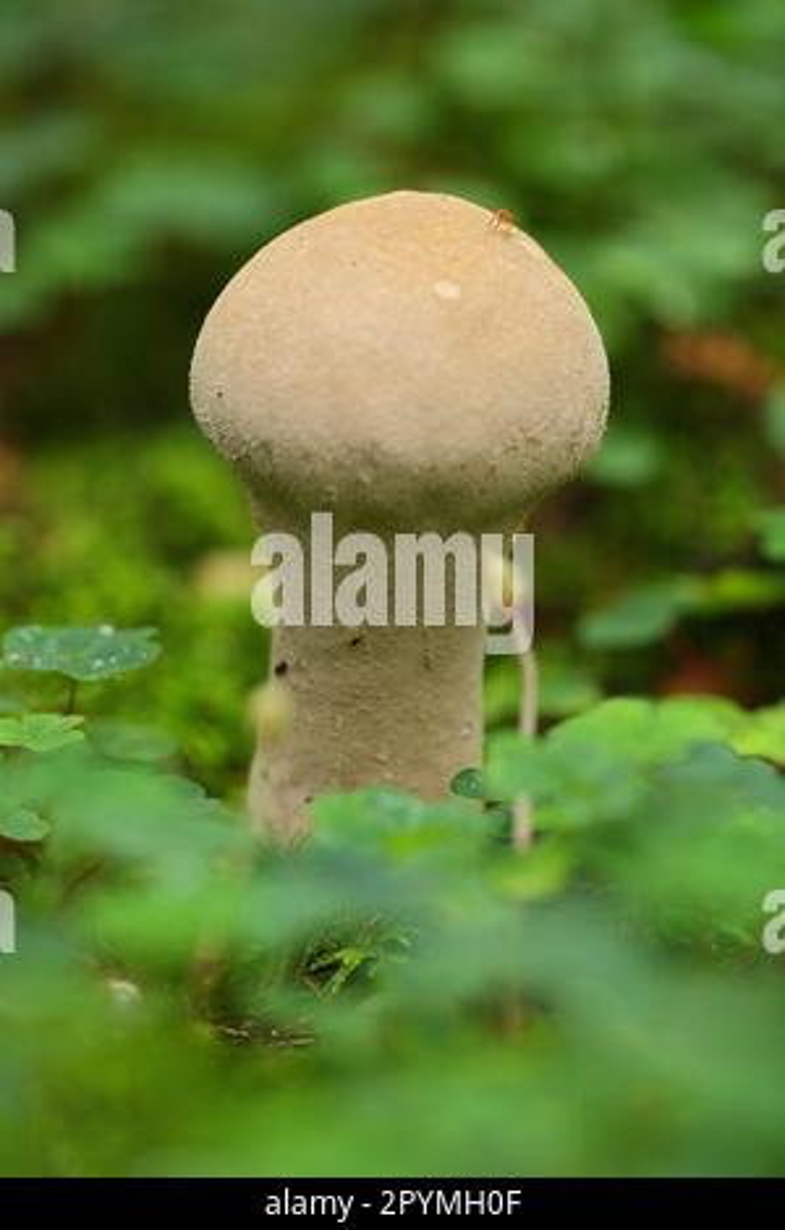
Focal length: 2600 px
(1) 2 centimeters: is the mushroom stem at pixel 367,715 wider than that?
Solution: yes
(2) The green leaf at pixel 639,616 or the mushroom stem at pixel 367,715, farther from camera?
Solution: The green leaf is further.
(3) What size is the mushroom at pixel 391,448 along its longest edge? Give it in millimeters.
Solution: I make the mushroom at pixel 391,448 about 93 millimeters.
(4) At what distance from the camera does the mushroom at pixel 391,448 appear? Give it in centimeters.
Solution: Around 36.4 centimeters.
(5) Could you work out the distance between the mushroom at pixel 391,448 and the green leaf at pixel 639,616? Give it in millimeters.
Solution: The distance is about 152 millimeters.
